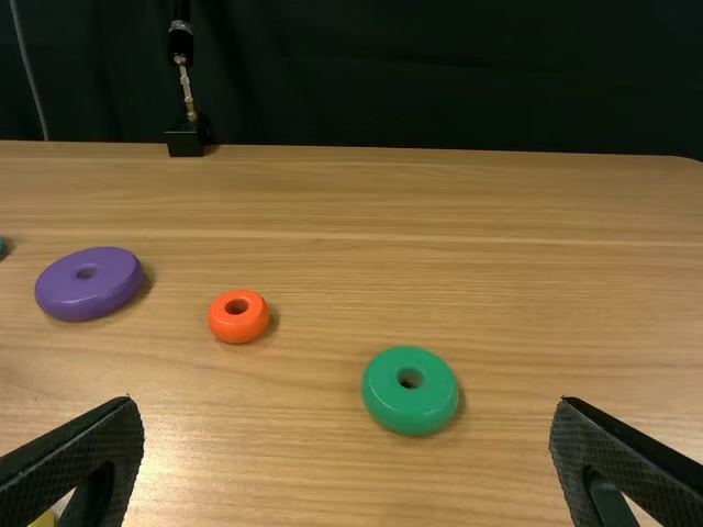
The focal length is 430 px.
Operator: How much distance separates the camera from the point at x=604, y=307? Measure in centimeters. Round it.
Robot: Estimated at 34 cm.
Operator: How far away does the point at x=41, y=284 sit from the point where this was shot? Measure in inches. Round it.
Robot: Estimated at 13 in.
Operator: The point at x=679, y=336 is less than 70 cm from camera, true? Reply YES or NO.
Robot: YES
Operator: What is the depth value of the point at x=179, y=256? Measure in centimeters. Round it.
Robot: That's 39 cm.
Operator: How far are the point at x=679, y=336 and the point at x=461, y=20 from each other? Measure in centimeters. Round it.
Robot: I'd say 50 cm.
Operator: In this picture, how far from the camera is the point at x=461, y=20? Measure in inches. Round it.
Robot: That's 24 in.
